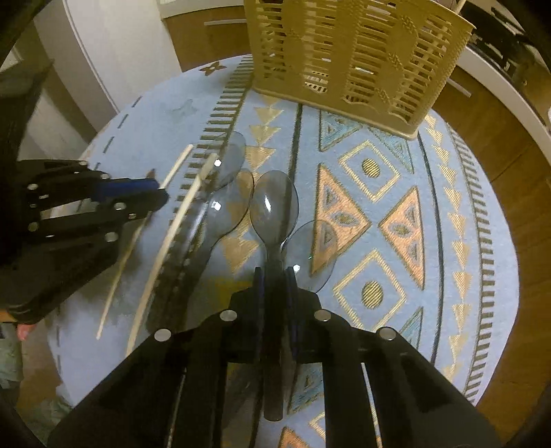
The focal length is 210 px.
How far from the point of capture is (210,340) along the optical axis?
0.064 meters

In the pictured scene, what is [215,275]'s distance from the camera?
0.451ft

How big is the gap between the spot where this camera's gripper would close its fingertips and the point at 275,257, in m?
0.017

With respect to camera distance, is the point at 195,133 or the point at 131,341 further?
the point at 195,133

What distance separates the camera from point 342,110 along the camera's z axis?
179 mm

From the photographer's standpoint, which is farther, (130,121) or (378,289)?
(130,121)

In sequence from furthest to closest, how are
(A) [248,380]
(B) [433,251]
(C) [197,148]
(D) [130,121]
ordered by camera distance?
1. (D) [130,121]
2. (C) [197,148]
3. (B) [433,251]
4. (A) [248,380]

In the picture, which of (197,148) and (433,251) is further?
(197,148)

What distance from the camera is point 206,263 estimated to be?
0.461ft

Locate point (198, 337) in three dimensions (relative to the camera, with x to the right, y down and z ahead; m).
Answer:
(-0.027, 0.040, 0.065)

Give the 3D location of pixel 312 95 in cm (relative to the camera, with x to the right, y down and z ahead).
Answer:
(3.8, -12.5, 17.8)

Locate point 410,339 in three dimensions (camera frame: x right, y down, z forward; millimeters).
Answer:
(99, 83, 114)

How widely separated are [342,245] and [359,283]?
2.9cm

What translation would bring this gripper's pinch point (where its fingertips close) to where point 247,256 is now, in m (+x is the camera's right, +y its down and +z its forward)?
(-0.019, -0.015, 0.012)

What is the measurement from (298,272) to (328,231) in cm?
3.5

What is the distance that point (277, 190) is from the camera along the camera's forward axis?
15.6cm

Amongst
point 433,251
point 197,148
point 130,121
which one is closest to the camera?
point 433,251

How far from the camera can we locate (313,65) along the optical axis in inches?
5.73

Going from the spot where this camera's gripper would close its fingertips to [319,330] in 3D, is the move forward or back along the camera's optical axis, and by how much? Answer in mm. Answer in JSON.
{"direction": "back", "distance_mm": 56}

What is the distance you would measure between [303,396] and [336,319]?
0.271 feet

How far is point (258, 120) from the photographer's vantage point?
0.185 m

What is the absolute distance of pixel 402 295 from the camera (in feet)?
0.413

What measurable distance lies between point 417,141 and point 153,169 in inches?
10.47

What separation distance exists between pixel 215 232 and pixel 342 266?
0.092 metres

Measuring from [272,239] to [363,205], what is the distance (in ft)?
0.240

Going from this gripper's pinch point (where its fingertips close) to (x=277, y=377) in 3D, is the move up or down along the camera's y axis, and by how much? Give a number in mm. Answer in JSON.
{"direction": "down", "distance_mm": 63}

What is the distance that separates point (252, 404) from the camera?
10.5 centimetres
